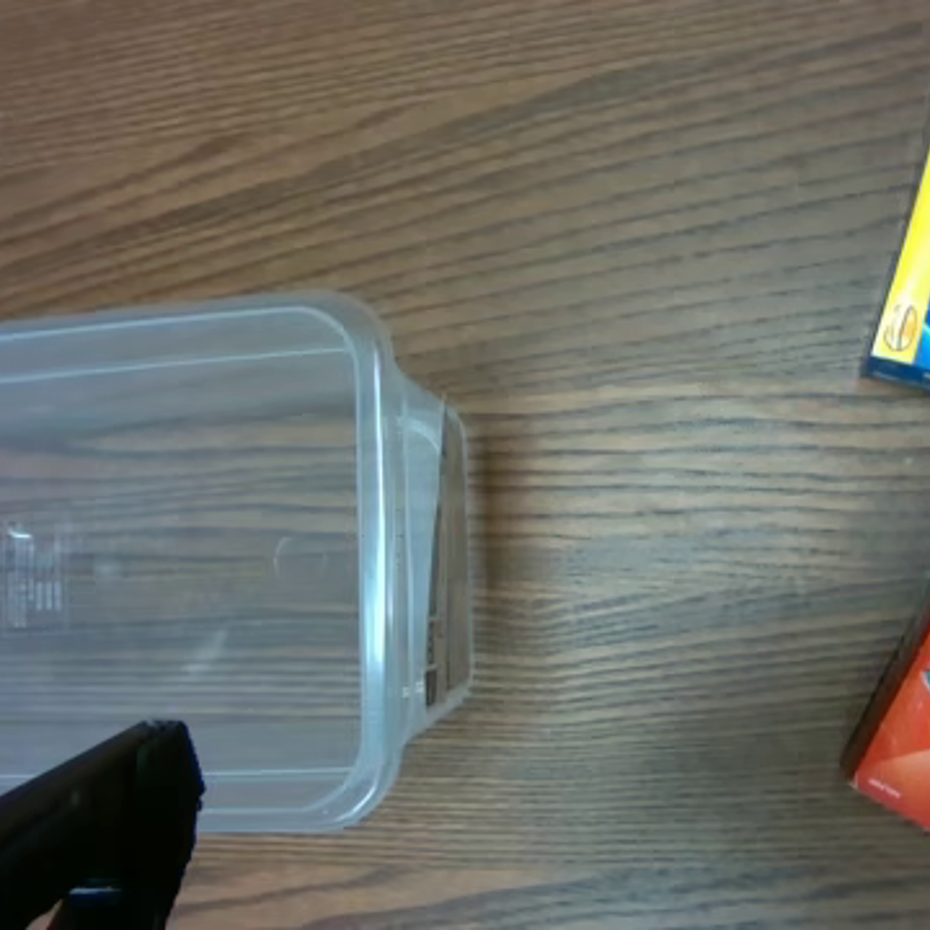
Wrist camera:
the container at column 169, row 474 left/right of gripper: left
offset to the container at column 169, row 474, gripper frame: left 16.5 cm, down 7.0 cm and forward 22.4 cm
